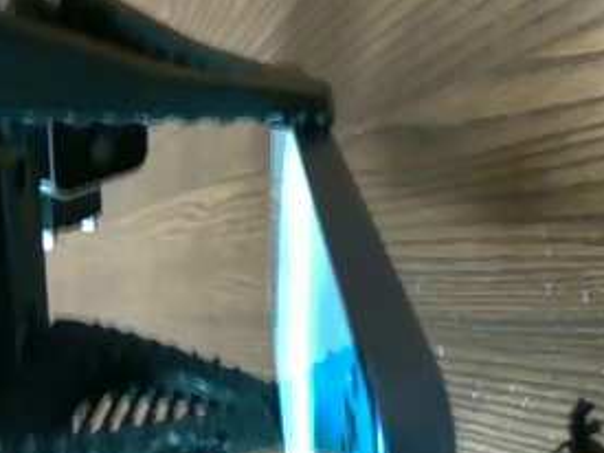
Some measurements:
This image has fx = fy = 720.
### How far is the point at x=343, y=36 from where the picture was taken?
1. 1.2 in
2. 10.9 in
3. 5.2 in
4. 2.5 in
2

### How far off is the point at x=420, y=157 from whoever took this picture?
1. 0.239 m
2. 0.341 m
1

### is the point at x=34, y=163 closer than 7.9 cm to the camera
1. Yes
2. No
2

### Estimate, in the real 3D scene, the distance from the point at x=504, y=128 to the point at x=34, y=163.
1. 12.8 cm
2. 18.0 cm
1

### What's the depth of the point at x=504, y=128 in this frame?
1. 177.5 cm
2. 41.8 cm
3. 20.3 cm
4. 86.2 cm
3

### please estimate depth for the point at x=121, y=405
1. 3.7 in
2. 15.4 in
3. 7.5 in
3

